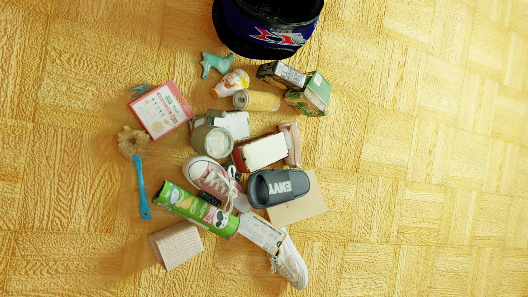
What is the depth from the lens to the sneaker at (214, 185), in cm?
101.3
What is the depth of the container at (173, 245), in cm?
100.8
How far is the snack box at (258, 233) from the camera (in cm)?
111.1
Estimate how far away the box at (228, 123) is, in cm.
106.1
